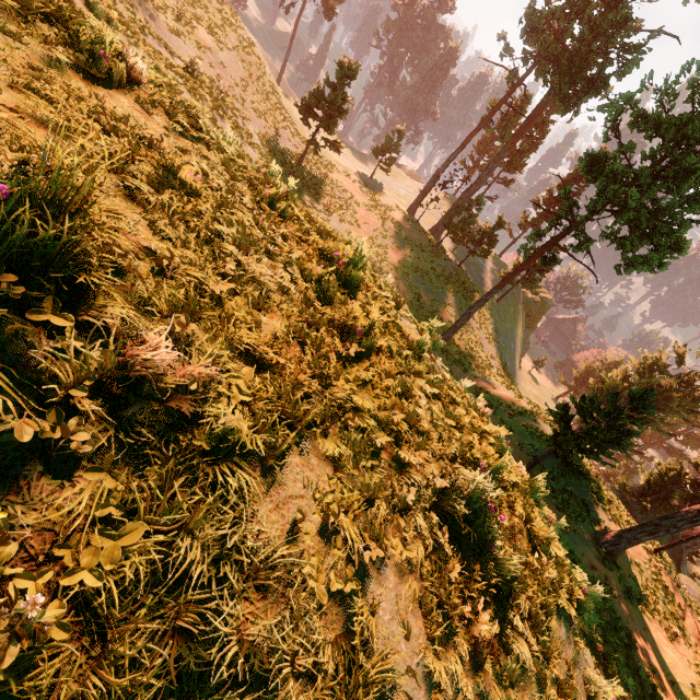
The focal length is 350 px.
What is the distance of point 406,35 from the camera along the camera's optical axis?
74250 mm

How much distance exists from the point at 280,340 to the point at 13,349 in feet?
4.79

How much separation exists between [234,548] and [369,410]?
5.28 feet

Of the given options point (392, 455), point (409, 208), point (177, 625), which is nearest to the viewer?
point (177, 625)

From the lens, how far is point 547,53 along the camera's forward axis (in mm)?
28266

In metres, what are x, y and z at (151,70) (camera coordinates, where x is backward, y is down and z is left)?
(-4.05, -3.23, 2.30)

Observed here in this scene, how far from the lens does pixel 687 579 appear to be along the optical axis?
70.5 feet

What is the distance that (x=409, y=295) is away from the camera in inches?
1136

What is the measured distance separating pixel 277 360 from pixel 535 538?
412cm

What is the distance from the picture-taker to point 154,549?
4.29ft

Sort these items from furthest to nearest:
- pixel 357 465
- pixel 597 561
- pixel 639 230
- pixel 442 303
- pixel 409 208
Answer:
1. pixel 409 208
2. pixel 442 303
3. pixel 639 230
4. pixel 597 561
5. pixel 357 465

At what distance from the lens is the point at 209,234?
2527 millimetres

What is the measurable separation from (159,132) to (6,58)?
1049 mm

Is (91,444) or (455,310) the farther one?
(455,310)

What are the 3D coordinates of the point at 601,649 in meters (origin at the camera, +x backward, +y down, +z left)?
(-7.98, 6.82, -5.72)

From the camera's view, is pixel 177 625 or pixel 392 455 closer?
pixel 177 625

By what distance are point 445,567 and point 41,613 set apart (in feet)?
8.63

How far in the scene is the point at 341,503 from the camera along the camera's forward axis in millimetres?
2086

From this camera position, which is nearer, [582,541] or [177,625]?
[177,625]

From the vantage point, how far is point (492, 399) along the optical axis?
74.3ft

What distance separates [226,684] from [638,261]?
2309 cm

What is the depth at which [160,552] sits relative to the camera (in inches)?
50.5

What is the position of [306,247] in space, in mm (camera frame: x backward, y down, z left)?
(-3930, -1148, 485)
